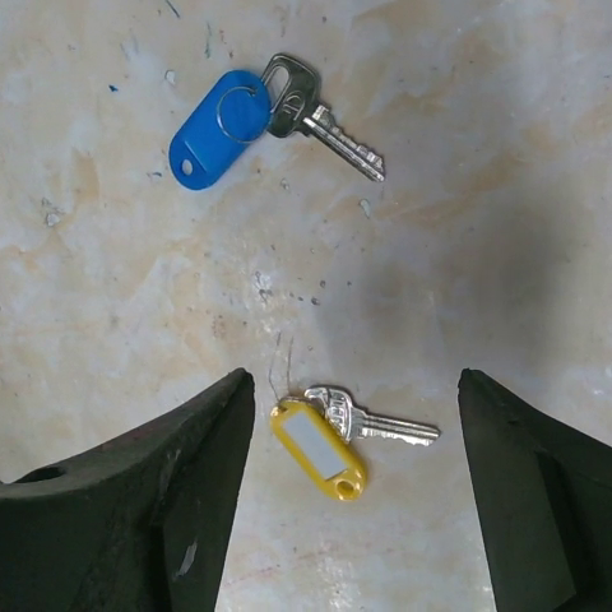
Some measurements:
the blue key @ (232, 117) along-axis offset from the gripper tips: 7.5 cm
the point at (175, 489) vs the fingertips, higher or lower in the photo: lower
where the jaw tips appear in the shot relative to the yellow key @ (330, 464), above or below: above
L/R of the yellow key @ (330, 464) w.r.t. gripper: left
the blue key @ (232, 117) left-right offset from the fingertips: left: 4.3 cm
